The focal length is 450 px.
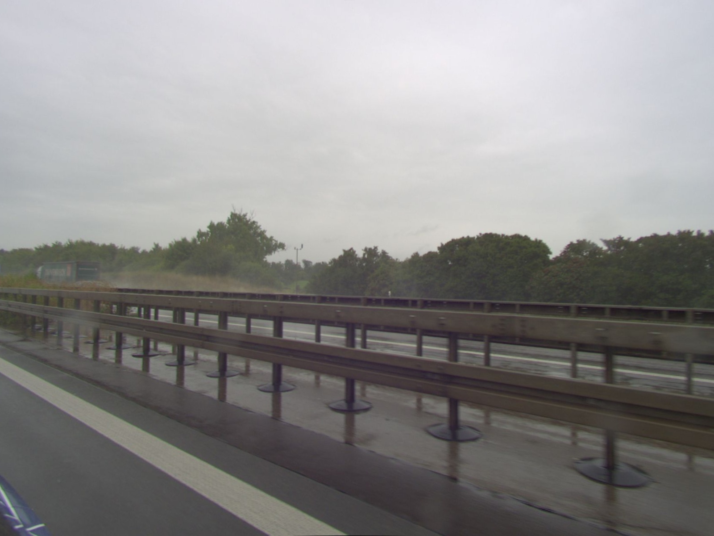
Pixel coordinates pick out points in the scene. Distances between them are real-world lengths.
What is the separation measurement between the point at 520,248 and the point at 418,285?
23.5ft

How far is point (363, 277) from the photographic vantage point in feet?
119

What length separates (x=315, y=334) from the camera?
42.4ft

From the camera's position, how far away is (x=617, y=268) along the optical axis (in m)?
24.2

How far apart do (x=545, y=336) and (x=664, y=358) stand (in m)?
0.77

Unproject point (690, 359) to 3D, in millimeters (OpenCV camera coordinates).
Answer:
(2165, 575, 2918)

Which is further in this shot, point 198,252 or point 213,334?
point 198,252

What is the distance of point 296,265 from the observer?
4407cm

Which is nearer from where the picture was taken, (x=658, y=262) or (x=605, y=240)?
(x=658, y=262)

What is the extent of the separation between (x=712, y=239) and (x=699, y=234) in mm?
951

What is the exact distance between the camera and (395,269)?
35.5 metres

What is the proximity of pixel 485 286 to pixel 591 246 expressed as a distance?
6.52 metres

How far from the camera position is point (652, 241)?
23388mm

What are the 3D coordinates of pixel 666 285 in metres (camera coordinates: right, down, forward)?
(15.49, 0.83, 22.46)

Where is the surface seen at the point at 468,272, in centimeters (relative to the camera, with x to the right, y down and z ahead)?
(727, 31, 2916)

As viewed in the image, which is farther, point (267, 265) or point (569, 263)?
point (267, 265)

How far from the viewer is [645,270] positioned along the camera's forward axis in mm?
24423

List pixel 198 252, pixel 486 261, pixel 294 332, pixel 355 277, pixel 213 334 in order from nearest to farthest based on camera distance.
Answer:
pixel 213 334
pixel 294 332
pixel 486 261
pixel 355 277
pixel 198 252

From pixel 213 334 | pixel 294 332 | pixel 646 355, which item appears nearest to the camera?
pixel 646 355

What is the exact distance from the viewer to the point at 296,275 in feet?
145

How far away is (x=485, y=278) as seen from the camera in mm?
28706

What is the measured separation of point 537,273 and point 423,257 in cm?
862

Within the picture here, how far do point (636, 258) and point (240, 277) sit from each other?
159ft
